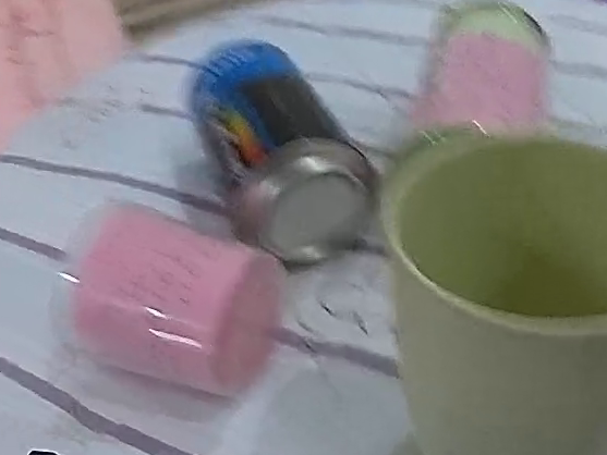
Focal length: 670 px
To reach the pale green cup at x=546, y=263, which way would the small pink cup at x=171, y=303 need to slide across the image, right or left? Right.
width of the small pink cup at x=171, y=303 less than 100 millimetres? Yes.
